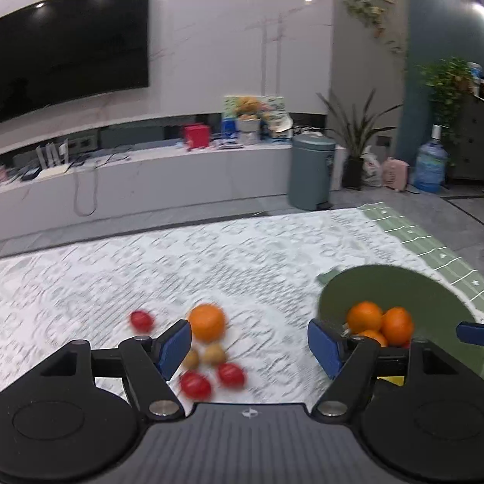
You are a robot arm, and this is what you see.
Q: Teleop here, how wide is the small red tomato located at (231,375) so I can set the jaws, in m? Leave out the unit.
A: 0.028
